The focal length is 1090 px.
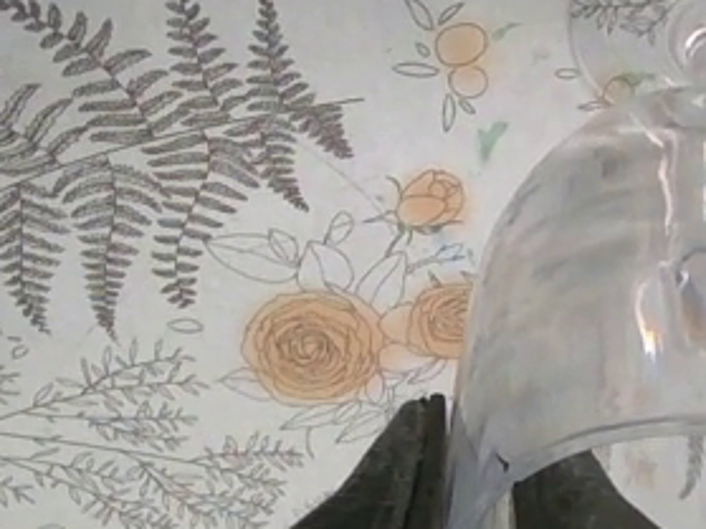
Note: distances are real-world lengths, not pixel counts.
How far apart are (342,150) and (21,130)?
0.08 m

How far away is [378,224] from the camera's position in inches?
11.63

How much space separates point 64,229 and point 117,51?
5.2cm

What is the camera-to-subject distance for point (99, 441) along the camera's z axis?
33.3 centimetres

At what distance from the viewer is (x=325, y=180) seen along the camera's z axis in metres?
0.29

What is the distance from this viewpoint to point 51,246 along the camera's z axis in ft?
0.98

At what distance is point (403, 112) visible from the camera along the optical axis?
278 millimetres

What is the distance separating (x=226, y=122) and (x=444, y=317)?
0.271ft

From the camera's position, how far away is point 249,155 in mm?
285

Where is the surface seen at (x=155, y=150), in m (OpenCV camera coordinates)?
(-0.048, -0.028, 0.284)

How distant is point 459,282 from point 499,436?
0.586 ft

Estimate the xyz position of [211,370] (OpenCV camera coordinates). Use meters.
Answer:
(-0.039, 0.031, 0.321)

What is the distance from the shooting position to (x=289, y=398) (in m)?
0.33

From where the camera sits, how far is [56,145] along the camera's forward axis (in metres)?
0.28

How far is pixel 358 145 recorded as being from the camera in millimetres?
283

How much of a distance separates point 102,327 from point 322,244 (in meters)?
0.07

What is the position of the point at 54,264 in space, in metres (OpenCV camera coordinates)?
(-0.077, 0.000, 0.301)
